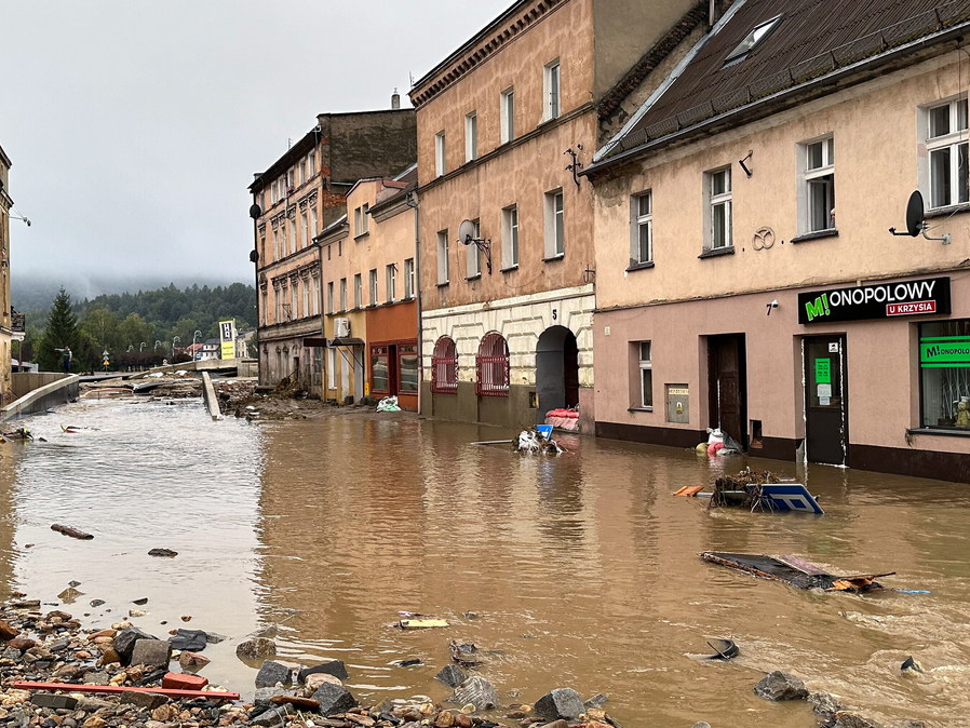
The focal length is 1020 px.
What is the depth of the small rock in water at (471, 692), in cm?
536.7
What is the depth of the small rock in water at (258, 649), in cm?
636.3
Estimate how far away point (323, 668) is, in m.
5.805
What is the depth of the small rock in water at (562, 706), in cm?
507.4
